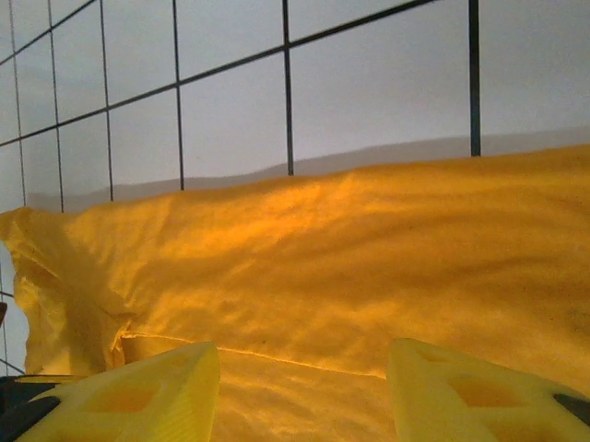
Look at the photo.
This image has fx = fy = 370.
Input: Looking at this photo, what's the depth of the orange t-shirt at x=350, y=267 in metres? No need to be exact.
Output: The depth is 0.19 meters.
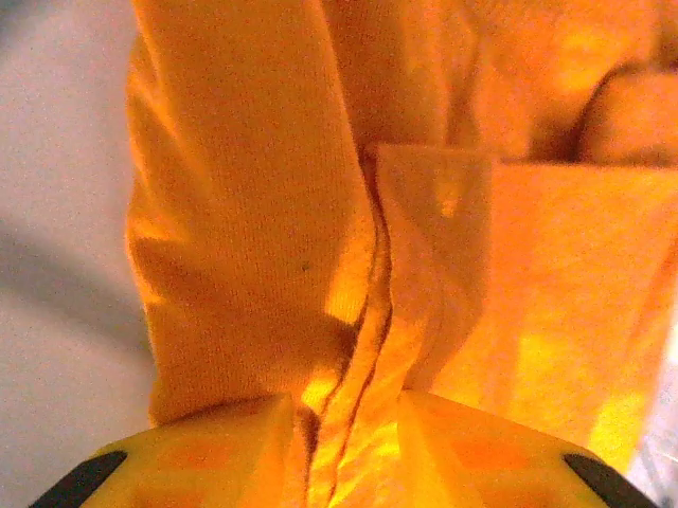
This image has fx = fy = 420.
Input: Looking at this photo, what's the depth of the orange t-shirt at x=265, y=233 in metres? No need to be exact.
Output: The depth is 0.08 meters.
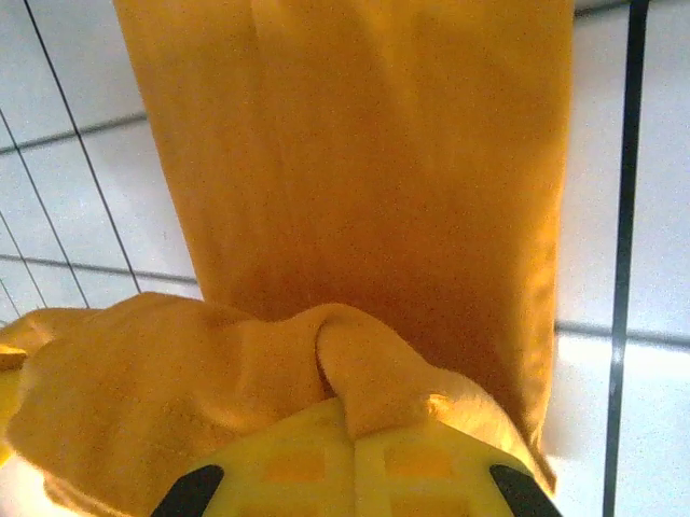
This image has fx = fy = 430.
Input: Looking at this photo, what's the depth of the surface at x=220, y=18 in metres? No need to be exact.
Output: The depth is 0.18 meters.
